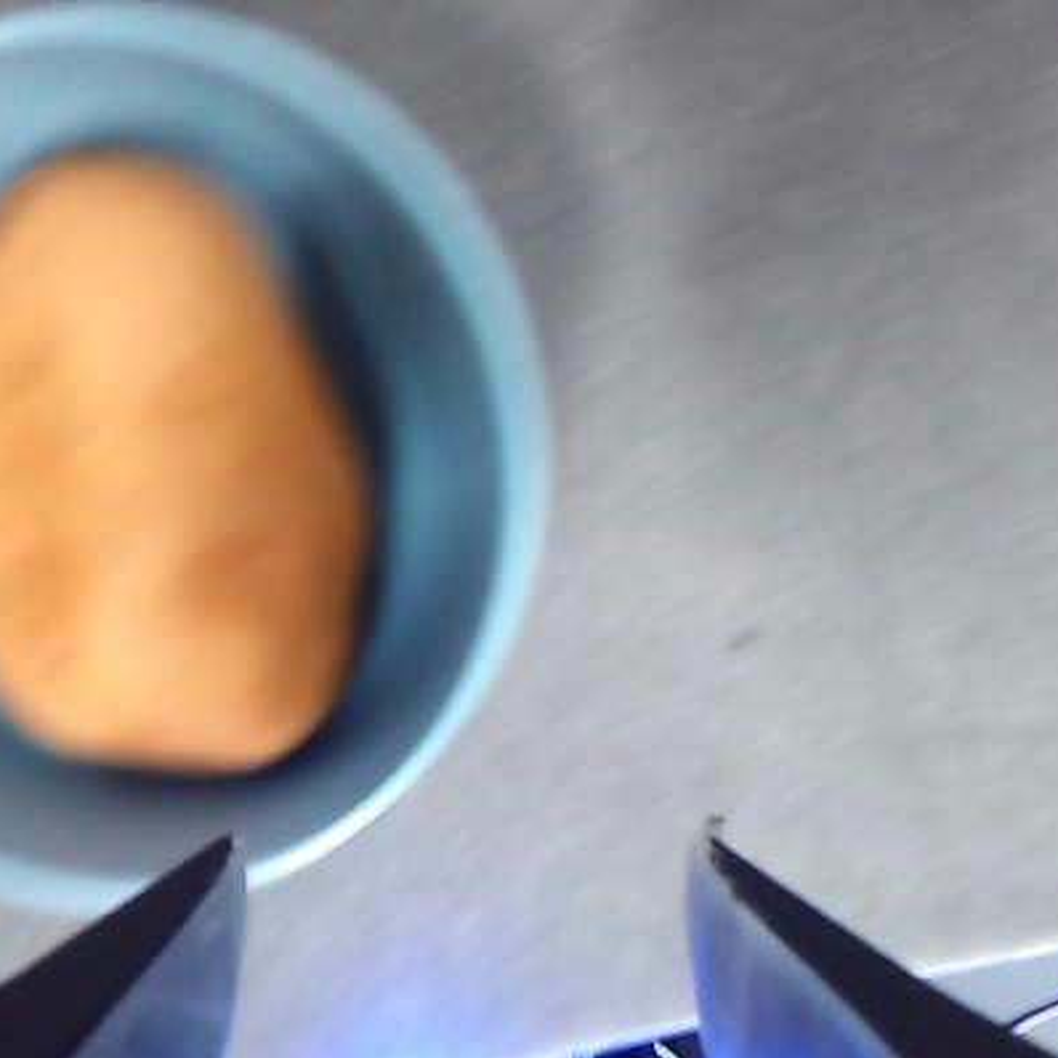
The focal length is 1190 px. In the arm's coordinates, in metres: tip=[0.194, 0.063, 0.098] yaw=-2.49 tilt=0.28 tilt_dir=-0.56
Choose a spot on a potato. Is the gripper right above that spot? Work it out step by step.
Potato: pixel (136, 461)
Spot straight below the gripper: (527, 716)
Gap right in the picture ≈ -0.052 m
Gap up in the picture ≈ 0.046 m
Picture right, in the arm's axes = (cos(yaw), sin(yaw)) = (cos(-2.49), sin(-2.49)) = (-0.795, -0.606)
Picture up, in the arm's axes = (-sin(yaw), cos(yaw)) = (0.606, -0.795)
Move = gap right × picture right + gap up × picture up = -0.052 × (-0.795, -0.606) + 0.046 × (0.606, -0.795) = (0.069, -0.005) m
New position = tip + move = (0.194, 0.063) + (0.069, -0.005) = (0.263, 0.058) m
Length of the move = √(0.069² + (-0.005)²) = 0.069 m
Lined up (within 0.02 m)? 0.069 ≥ 0.02, so no
